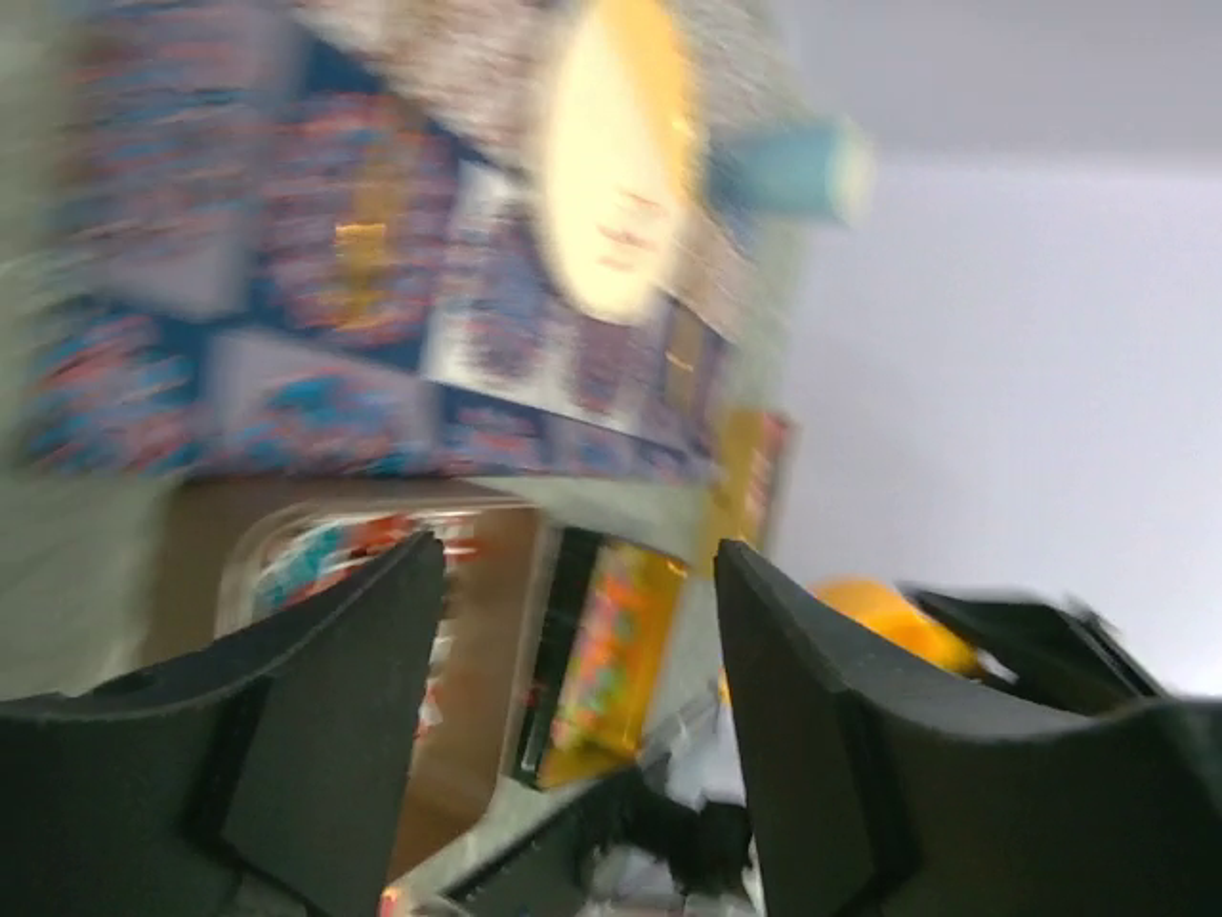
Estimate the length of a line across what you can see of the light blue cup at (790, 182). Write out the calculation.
Real span: about 7.5 cm
Opposite edges: (790, 125), (790, 216)
Span in pixels = 216 - 125 = 91 px
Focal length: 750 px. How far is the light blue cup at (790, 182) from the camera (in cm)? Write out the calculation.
Distance = focal length * real span / span in pixels = 750 * 7.5 / 91 = 61.8 cm
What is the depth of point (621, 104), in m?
0.472
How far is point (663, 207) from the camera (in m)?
0.548
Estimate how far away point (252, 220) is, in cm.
27.8
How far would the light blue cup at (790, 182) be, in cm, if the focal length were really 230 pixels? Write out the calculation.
Distance = focal length * real span / span in pixels = 230 * 7.5 / 91 = 19.0 cm
